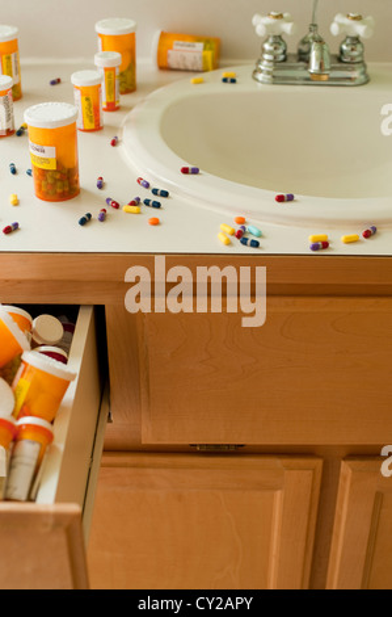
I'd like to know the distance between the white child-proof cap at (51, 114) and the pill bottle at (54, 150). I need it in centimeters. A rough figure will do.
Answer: about 4 cm
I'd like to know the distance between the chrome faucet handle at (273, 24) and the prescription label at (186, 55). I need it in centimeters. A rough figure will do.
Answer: about 13 cm
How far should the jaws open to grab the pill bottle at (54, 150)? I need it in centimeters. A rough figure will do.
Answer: about 4 cm
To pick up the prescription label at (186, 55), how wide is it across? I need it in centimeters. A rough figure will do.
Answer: about 4 cm
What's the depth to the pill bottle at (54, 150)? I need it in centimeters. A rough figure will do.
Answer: about 108 cm
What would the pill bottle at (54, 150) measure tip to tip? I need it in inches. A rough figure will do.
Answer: about 4 in
